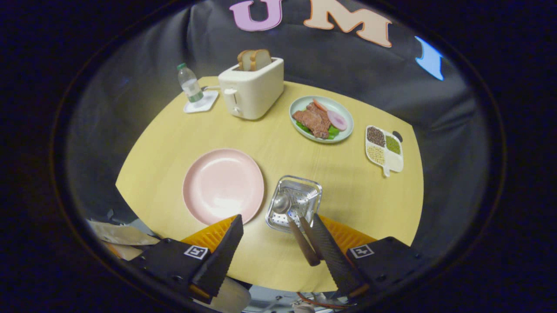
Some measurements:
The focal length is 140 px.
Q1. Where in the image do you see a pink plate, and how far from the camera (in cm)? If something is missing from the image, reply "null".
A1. (223, 185), 33 centimetres

